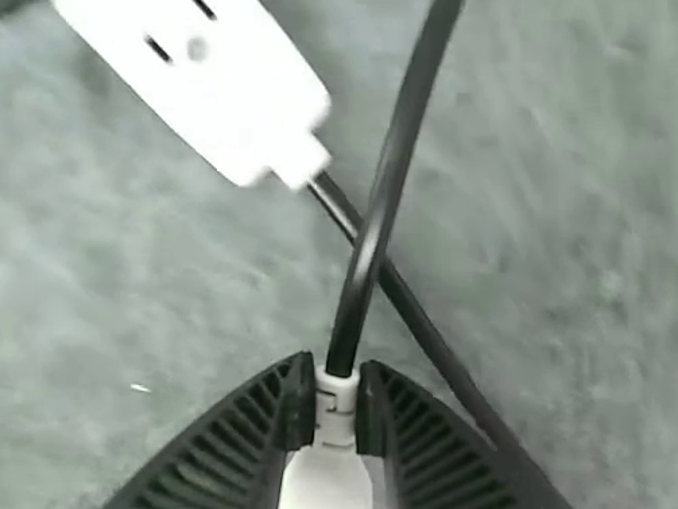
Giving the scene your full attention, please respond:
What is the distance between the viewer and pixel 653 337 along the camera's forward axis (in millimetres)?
150

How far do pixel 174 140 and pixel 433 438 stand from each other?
0.296ft

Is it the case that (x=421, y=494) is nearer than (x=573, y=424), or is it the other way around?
(x=421, y=494)

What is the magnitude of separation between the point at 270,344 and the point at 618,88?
0.106 metres

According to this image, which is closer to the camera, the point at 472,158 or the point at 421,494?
the point at 421,494

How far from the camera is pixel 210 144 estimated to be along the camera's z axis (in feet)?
0.420

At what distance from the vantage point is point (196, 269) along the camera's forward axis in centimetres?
14.7

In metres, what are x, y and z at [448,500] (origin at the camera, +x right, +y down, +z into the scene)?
(0.016, 0.037, 0.088)

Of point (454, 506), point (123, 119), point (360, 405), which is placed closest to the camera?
point (454, 506)

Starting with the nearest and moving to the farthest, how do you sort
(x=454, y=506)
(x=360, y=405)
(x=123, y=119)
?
(x=454, y=506) → (x=360, y=405) → (x=123, y=119)

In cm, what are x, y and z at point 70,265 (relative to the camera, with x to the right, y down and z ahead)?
(-6.2, 0.3, 14.6)

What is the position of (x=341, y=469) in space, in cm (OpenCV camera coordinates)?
(0.1, 4.6, 12.9)

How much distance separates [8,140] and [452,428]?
0.384 ft

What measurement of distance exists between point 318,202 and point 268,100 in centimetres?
2.9

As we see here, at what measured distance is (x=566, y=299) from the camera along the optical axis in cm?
14.9

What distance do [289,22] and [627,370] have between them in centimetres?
11.9

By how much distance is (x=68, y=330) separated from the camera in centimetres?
14.7

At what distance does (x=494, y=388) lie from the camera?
0.492 feet

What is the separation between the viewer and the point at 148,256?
0.147 m

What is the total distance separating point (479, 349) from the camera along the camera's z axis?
14.9 centimetres

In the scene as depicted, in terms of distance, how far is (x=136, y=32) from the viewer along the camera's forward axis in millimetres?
124

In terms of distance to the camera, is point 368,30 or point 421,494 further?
point 368,30

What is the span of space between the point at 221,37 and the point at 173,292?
0.059m
